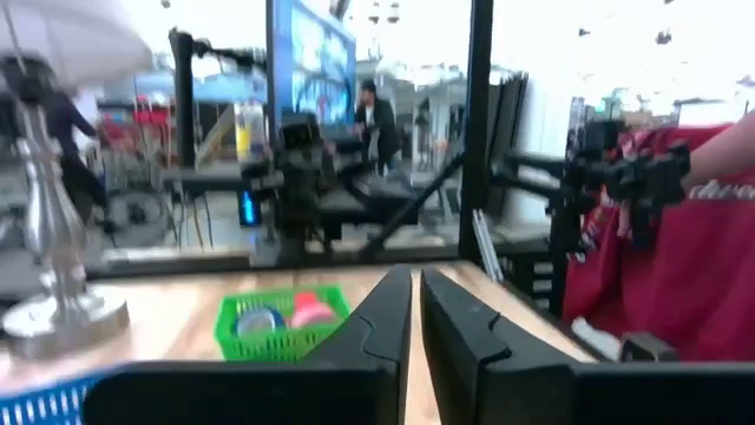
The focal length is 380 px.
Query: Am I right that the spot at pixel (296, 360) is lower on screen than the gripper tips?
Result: yes
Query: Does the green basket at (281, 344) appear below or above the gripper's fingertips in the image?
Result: below
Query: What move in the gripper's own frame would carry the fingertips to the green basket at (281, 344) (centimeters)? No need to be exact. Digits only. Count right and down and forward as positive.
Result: -13, 23, 26
